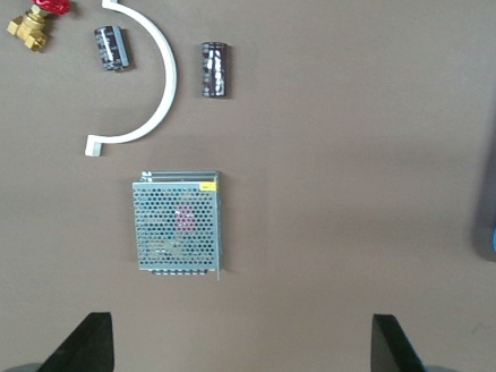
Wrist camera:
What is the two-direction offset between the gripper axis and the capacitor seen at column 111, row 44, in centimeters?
The alignment correction needed for the capacitor seen at column 111, row 44 in the gripper frame is 17.0 centimeters to the left and 17.6 centimeters up.
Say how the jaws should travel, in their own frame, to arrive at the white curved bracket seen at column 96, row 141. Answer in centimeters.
It's 19.6 centimeters to the left, 6.7 centimeters up and 36.2 centimeters forward in the gripper's frame.
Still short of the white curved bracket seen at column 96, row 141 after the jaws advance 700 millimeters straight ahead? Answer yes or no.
No.
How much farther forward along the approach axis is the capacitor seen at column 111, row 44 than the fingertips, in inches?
The capacitor seen at column 111, row 44: 13.7 inches.
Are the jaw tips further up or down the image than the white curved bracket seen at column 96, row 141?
In the image, the jaw tips appear further down.
